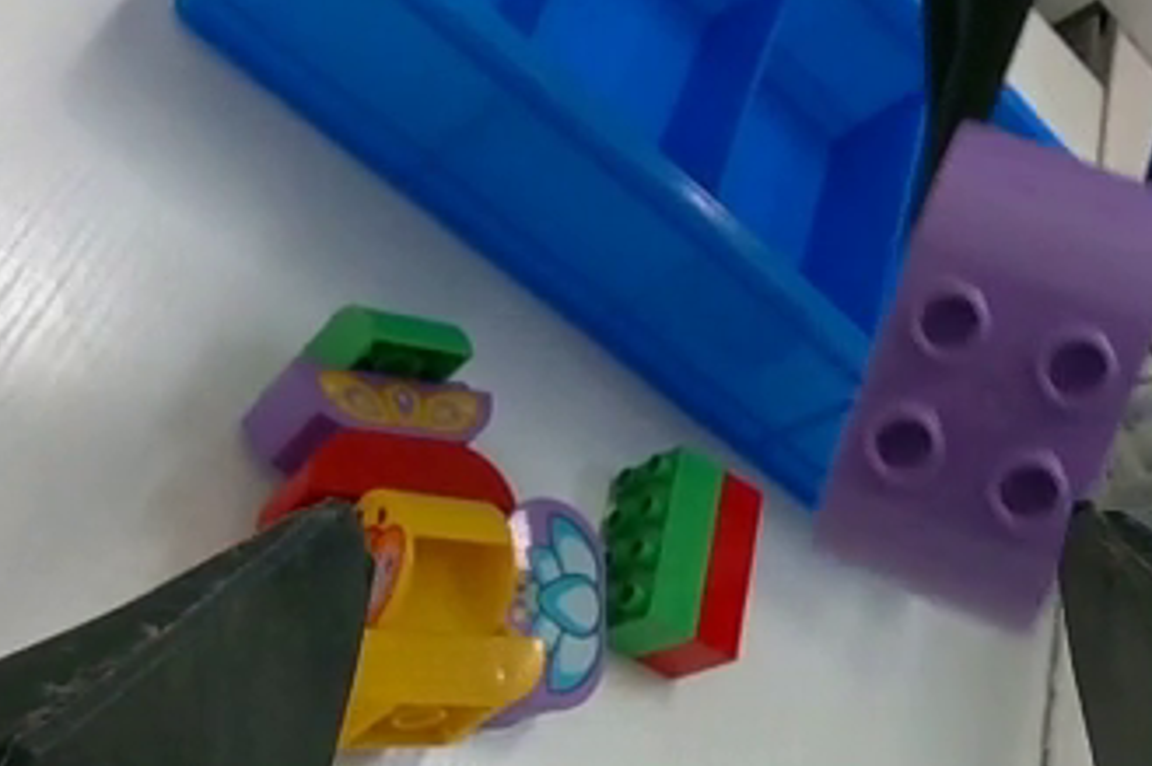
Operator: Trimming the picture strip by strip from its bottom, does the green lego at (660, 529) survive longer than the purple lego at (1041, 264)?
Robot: no
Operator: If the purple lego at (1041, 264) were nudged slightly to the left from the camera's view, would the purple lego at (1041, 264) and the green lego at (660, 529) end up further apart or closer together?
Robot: closer together
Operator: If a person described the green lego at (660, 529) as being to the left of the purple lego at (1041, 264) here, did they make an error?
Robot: no
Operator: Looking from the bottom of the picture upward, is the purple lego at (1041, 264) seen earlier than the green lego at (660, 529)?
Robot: no
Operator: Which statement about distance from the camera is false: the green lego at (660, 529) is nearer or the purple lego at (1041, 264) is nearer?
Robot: the green lego is nearer
